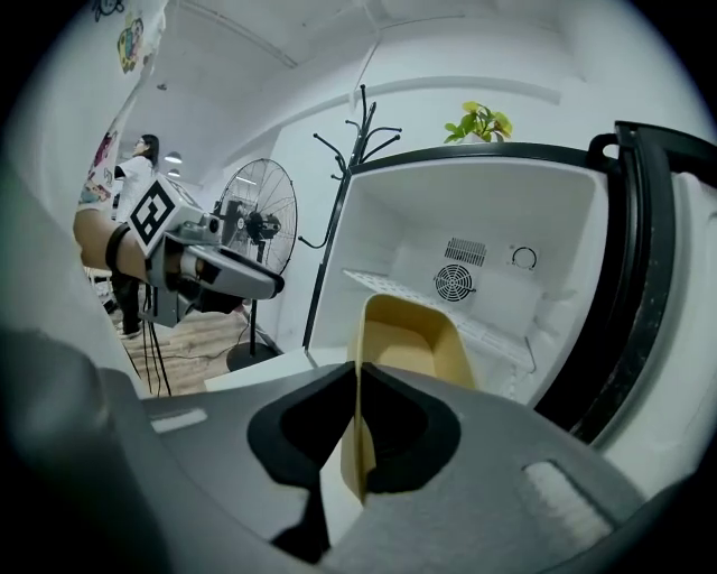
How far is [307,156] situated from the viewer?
109.4 centimetres

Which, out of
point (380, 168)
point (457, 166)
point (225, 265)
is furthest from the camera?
point (380, 168)

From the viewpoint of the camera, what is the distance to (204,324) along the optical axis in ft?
4.347

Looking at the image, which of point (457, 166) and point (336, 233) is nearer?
point (457, 166)

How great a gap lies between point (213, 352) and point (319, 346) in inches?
53.84

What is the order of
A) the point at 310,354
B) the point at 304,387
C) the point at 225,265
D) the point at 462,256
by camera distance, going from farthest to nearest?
the point at 310,354, the point at 462,256, the point at 225,265, the point at 304,387

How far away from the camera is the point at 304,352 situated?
42.6cm

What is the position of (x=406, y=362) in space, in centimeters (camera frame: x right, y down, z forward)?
(4.6, 7.9, 15.3)

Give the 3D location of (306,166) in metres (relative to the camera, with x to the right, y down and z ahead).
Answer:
(-0.393, -0.869, 1.097)

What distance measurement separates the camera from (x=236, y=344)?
1237 mm

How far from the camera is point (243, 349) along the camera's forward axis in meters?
1.212

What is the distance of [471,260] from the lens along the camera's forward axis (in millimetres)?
318

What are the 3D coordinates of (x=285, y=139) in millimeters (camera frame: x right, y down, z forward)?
(-735, -1425, 1312)

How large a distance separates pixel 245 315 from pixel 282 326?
0.805 metres

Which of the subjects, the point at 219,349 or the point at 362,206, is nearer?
the point at 362,206

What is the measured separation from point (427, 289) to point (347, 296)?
19.2 cm

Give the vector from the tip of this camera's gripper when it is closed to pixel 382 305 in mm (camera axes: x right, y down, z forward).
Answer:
(29, -31, 50)

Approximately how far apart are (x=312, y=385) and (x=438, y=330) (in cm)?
13.9

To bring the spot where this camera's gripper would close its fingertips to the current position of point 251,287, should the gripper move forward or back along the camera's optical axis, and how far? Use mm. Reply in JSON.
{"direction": "forward", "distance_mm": 39}

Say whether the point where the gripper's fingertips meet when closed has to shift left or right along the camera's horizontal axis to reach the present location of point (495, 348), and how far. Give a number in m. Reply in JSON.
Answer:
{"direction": "right", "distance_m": 0.166}

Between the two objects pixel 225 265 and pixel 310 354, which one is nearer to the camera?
pixel 225 265

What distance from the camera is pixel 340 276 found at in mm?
372

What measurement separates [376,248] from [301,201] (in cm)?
97.5

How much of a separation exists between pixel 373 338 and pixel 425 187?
0.253m

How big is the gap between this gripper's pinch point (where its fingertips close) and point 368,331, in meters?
0.054

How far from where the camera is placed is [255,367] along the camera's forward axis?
0.337 meters

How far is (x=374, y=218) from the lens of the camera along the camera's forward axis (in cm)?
37.5
